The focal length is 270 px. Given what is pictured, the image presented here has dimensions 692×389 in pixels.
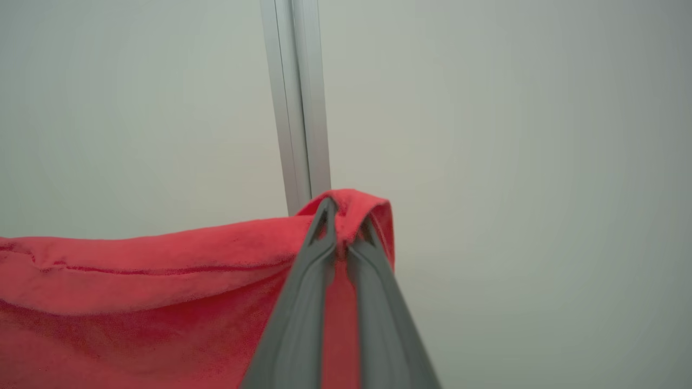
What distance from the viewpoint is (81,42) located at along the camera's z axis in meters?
0.361

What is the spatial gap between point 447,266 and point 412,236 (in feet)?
0.234

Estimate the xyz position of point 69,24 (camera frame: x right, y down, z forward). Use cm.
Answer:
(-39.6, -24.2, 35.5)

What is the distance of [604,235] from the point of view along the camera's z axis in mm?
342

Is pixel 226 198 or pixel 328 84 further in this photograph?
pixel 226 198

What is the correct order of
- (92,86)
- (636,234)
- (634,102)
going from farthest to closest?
1. (92,86)
2. (636,234)
3. (634,102)

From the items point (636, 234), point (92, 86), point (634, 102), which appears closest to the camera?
point (634, 102)

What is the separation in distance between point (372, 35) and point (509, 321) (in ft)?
1.512

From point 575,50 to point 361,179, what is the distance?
28.7cm

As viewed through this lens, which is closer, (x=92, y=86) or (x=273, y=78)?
(x=273, y=78)

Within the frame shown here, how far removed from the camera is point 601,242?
1.132 feet

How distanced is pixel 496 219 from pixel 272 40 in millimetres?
382

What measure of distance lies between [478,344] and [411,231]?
24.0 cm

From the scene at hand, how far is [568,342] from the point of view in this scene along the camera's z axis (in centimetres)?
40.4

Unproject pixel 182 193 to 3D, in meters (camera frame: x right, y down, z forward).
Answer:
(-0.256, 0.003, 0.416)

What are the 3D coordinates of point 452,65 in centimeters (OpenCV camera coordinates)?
(12.8, -14.9, 30.9)

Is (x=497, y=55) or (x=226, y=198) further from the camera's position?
(x=226, y=198)

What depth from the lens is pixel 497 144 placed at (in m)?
0.328

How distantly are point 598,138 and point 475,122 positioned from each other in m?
0.149

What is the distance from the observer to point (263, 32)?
32.6 cm

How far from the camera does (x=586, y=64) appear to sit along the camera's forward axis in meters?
0.288

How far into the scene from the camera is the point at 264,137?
0.369 meters

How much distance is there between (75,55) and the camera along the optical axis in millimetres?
369
